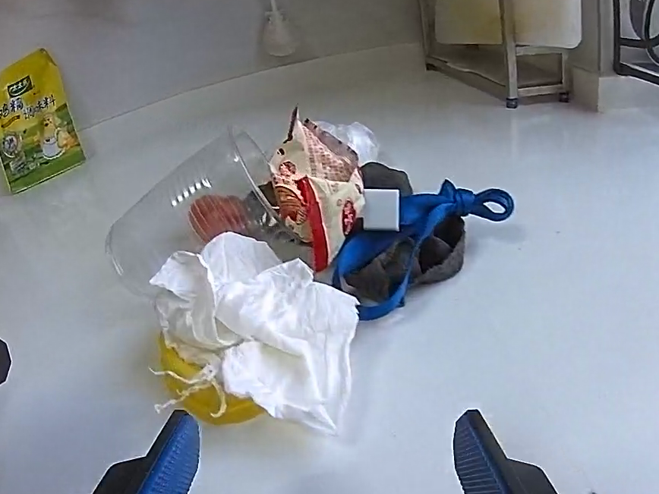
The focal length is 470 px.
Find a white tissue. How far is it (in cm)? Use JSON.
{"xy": [249, 316], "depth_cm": 18.2}
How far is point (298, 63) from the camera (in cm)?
55.6
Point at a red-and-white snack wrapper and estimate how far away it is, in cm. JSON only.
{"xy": [316, 152], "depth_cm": 24.8}
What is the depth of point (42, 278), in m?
0.318
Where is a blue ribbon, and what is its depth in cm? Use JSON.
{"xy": [422, 213], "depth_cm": 22.5}
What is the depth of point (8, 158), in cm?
50.6
